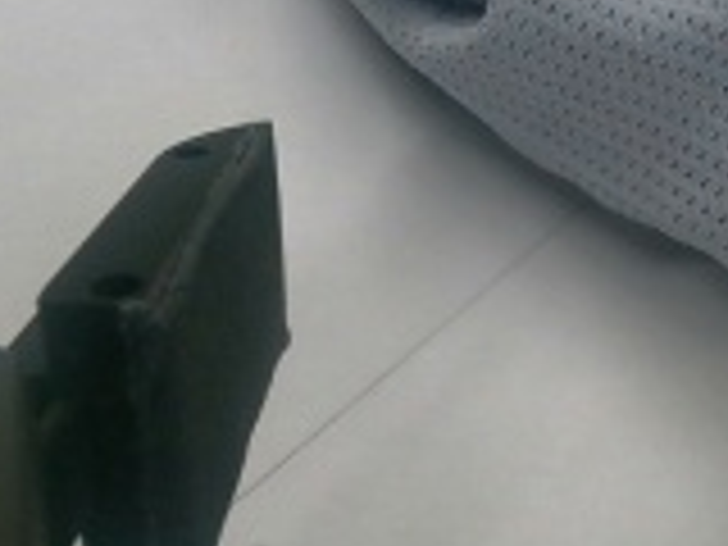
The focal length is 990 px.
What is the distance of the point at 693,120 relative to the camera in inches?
6.99

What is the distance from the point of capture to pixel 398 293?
0.188 m

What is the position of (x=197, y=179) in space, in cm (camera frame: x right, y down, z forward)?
(-1.5, -0.9, 9.8)

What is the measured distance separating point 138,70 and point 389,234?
0.059 metres

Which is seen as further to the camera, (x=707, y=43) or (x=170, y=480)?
(x=707, y=43)

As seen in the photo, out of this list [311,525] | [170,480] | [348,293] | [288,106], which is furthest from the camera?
[288,106]

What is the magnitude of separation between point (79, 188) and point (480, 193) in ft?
0.253

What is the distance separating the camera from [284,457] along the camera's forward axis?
0.550ft

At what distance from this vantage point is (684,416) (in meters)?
0.187

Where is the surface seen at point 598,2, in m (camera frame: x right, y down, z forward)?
(0.043, -0.049, 0.177)

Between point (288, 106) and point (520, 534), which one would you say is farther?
point (288, 106)

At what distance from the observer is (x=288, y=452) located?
0.552ft

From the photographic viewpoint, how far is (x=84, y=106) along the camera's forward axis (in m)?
0.196

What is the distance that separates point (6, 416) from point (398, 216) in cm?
12.9

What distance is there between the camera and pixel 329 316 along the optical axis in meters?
0.183

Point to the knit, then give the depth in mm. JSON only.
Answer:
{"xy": [716, 43], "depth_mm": 171}

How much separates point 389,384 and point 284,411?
1.9cm

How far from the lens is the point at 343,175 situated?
200 mm
